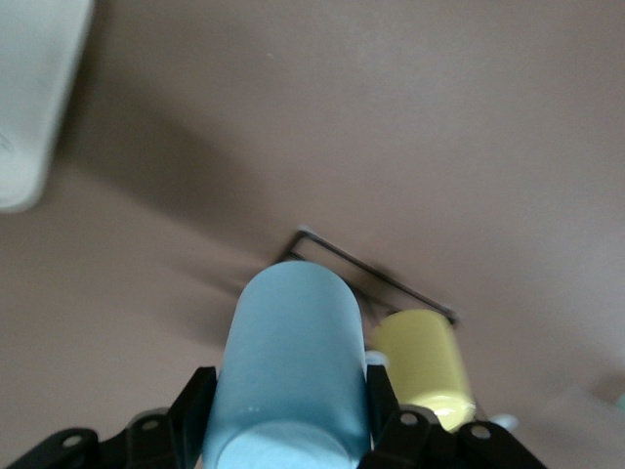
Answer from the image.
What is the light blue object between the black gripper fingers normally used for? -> It is normally used for holding drinks.
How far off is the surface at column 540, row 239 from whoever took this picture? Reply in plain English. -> Estimated at 0.436 metres.
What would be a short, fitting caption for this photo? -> Robot gripper holding a blue cup
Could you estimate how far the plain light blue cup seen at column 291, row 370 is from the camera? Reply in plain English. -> The camera is 0.130 metres from the plain light blue cup seen at column 291, row 370.
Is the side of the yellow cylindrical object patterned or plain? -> Plain, with no pattern
